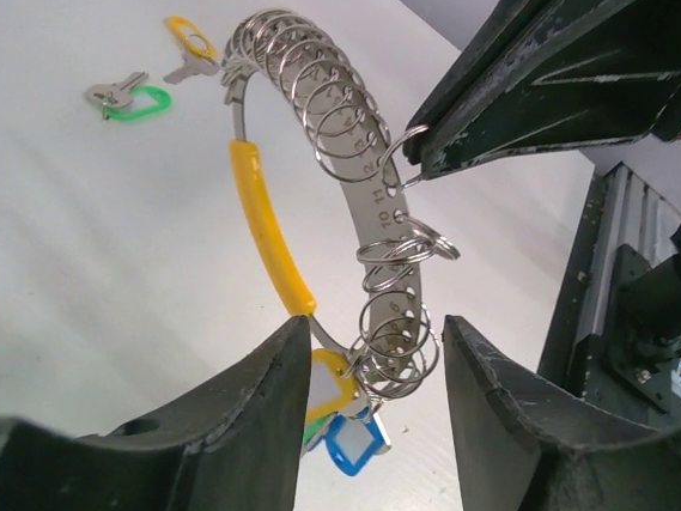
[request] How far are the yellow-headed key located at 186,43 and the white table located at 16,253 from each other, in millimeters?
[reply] About 225 mm.
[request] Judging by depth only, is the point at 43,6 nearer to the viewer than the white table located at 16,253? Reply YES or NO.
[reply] NO
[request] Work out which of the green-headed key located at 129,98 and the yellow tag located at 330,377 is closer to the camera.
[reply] Looks like the yellow tag.
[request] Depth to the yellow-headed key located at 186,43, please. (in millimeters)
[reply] The camera is 410 mm from the yellow-headed key located at 186,43.
